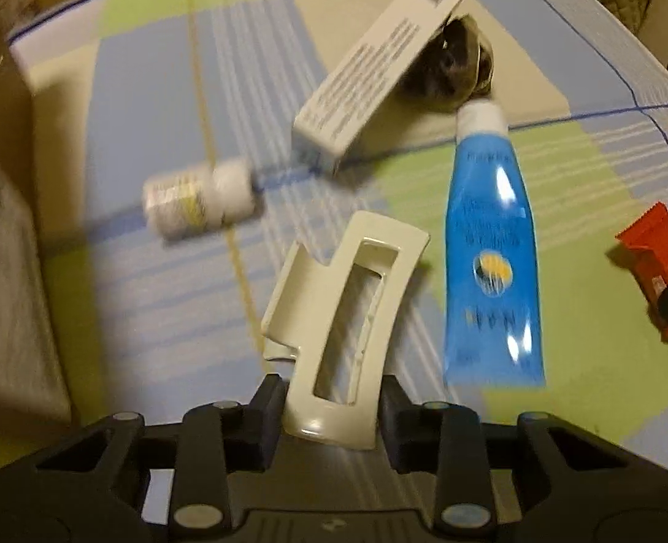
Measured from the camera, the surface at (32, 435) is 11.5 centimetres away.
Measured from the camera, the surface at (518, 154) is 23.5 centimetres away.
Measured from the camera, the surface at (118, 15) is 28.6 centimetres away.
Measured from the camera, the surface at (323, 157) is 20.1 centimetres away.
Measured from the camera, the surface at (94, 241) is 19.9 centimetres away.
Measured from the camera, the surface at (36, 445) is 11.5 centimetres away.
